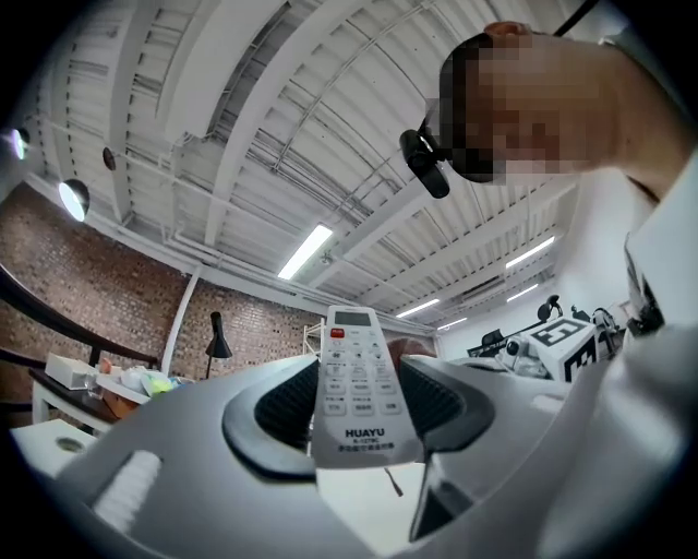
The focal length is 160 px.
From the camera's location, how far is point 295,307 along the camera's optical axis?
3.22 meters

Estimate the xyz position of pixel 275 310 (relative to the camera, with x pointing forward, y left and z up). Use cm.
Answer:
(290.5, 147.1, -64.7)

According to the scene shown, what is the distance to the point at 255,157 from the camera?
1.48 m

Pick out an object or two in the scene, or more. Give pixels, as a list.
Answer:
- remote control (354,382)

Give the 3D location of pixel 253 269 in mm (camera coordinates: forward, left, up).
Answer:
(2457, 1632, 115)

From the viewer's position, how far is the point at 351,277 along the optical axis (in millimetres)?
3556

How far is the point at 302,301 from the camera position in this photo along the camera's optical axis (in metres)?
3.42

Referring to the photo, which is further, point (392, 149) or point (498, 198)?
point (498, 198)

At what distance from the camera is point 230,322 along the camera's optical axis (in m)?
2.24

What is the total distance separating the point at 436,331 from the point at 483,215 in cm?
527.6

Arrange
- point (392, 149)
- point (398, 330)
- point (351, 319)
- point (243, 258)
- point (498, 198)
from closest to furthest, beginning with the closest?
point (351, 319) → point (392, 149) → point (498, 198) → point (243, 258) → point (398, 330)

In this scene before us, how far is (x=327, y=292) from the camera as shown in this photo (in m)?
3.96

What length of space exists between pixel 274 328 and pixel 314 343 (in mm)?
862

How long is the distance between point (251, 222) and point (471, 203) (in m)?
3.34

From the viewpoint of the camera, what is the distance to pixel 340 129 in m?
1.36

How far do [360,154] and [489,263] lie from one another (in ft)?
12.97

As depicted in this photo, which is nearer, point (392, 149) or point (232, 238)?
point (392, 149)

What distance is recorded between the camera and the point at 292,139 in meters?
1.39
